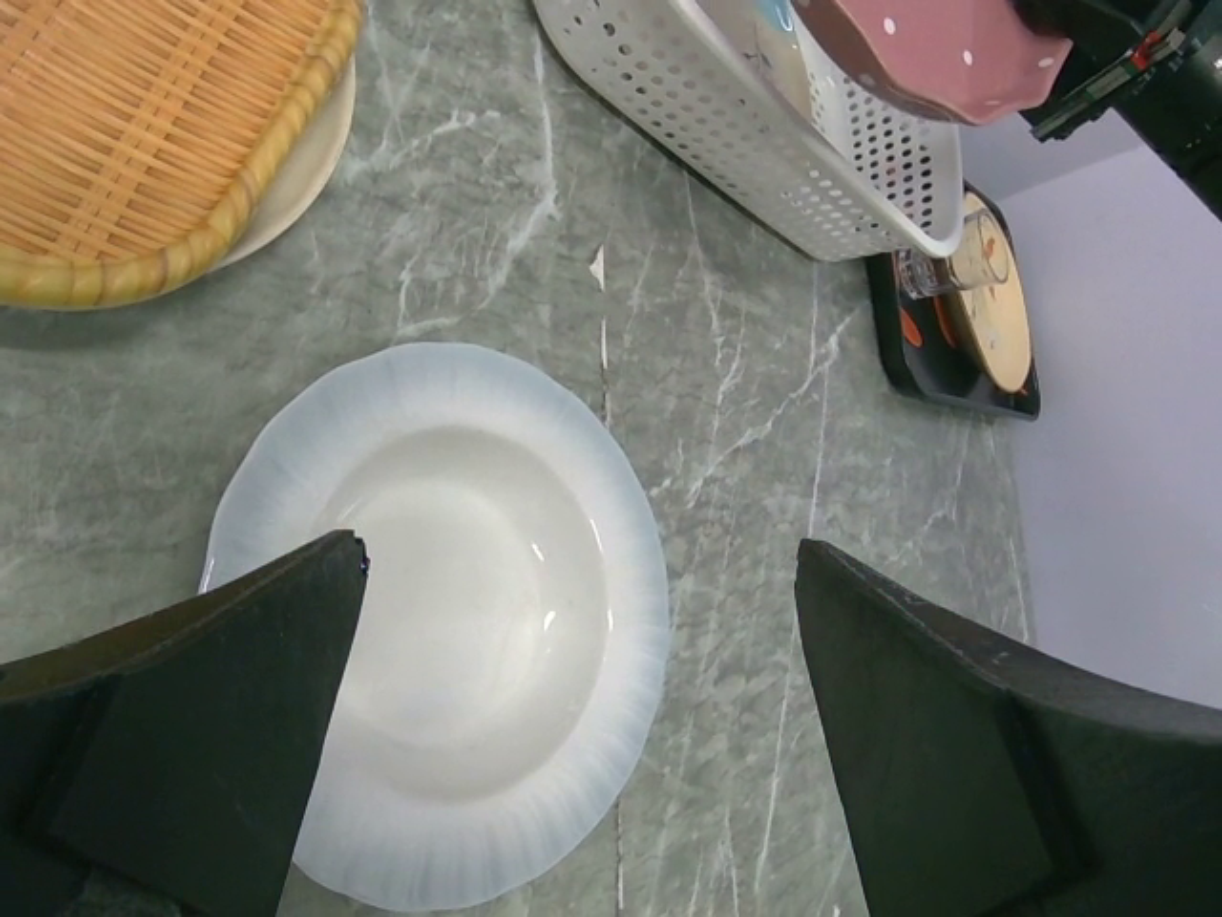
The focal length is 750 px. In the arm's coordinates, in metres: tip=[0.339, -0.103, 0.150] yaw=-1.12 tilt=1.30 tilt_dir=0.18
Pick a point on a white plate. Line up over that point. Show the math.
White plate: pixel (503, 688)
Spot straight below the gripper: (297, 604)
Gap right in the image ≈ 0.078 m
Gap up in the image ≈ -0.025 m
Image right, in the arm's axes = (cos(yaw), sin(yaw)) = (cos(-1.12), sin(-1.12)) = (0.436, -0.900)
Image up, in the arm's axes = (-sin(yaw), cos(yaw)) = (0.900, 0.436)
Move = gap right · image right + gap up · image up = 0.078 · (0.436, -0.900) + (-0.025) · (0.900, 0.436) = (0.012, -0.081) m
Goal = tip + move = (0.339, -0.103) + (0.012, -0.081) = (0.351, -0.184) m
Length of the move = √(0.012² + (-0.081)²) = 0.082 m
Lined up before moving (within 0.02 m)? 0.082 ≥ 0.02, so no
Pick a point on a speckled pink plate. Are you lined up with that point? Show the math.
Speckled pink plate: pixel (965, 62)
Spot straight below the gripper: (297, 604)
Gap right in the image ≈ 0.186 m
Gap up in the image ≈ 0.235 m
Image right, in the arm's axes = (cos(yaw), sin(yaw)) = (cos(-1.12), sin(-1.12)) = (0.436, -0.900)
Image up, in the arm's axes = (-sin(yaw), cos(yaw)) = (0.900, 0.436)
Move = gap right · image right + gap up · image up = 0.186 · (0.436, -0.900) + 0.235 · (0.900, 0.436) = (0.293, -0.065) m
Goal = tip + move = (0.339, -0.103) + (0.293, -0.065) = (0.632, -0.168) m
Length of the move = √(0.293² + (-0.065)²) = 0.300 m
Lined up (within 0.02 m)? 0.300 ≥ 0.02, so no
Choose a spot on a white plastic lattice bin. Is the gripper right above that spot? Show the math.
White plastic lattice bin: pixel (860, 180)
Spot straight below the gripper: (297, 604)
Gap right in the image ≈ 0.233 m
Gap up in the image ≈ 0.240 m
Image right, in the arm's axes = (cos(yaw), sin(yaw)) = (cos(-1.12), sin(-1.12)) = (0.436, -0.900)
Image up, in the arm's axes = (-sin(yaw), cos(yaw)) = (0.900, 0.436)
Move = gap right · image right + gap up · image up = 0.233 · (0.436, -0.900) + 0.240 · (0.900, 0.436) = (0.318, -0.105) m
Goal = tip + move = (0.339, -0.103) + (0.318, -0.105) = (0.657, -0.208) m
Length of the move = √(0.318² + (-0.105)²) = 0.335 m
Lined up (within 0.02 m)? 0.335 ≥ 0.02, so no
